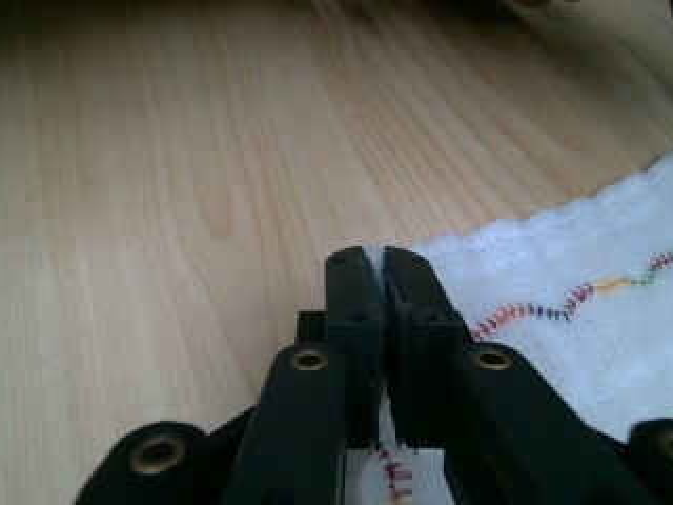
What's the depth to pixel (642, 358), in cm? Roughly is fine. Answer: About 10 cm
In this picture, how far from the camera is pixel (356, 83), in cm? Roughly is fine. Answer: About 16 cm
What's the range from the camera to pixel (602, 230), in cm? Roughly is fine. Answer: About 13 cm
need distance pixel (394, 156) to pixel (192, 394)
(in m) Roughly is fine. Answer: About 0.09 m
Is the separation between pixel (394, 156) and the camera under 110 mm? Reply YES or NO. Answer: NO
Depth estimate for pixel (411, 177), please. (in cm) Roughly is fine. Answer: About 15 cm
